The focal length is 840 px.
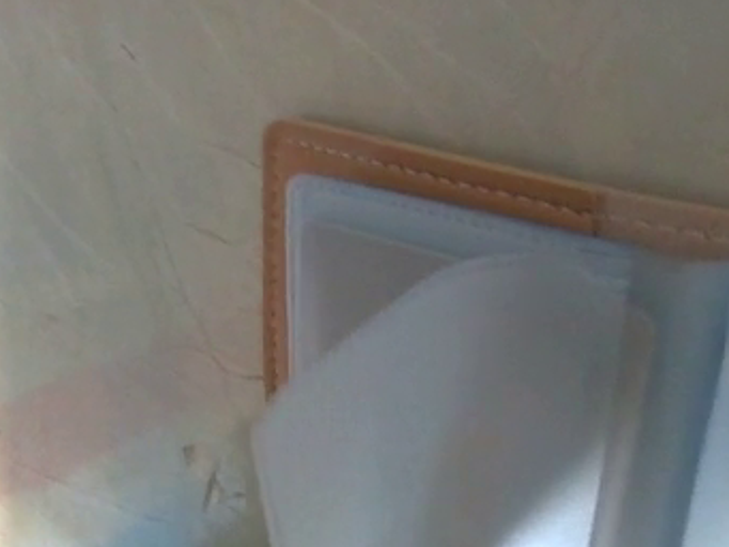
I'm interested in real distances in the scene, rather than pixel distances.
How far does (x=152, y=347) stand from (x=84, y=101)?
5.1 cm

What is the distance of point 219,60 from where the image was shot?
0.14m

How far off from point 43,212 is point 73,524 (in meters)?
0.09

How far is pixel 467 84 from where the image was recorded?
11.6 centimetres

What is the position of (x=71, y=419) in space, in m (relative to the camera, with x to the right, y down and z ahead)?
(-0.074, 0.037, 0.211)

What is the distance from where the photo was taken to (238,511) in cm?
17.6

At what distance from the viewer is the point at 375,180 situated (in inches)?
5.09

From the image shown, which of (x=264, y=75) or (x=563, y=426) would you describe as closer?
(x=563, y=426)

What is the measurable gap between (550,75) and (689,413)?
0.148 ft

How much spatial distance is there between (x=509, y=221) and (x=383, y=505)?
0.05 m

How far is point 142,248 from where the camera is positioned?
0.564ft

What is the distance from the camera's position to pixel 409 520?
0.13 meters

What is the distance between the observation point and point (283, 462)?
6.02 inches

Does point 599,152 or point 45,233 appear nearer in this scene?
point 599,152

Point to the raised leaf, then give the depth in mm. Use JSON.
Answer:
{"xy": [447, 481], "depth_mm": 128}

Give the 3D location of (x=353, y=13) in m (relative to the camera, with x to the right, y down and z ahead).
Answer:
(-0.001, -0.037, 0.124)

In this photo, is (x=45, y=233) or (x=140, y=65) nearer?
(x=140, y=65)

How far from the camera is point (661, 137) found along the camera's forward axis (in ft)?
0.33
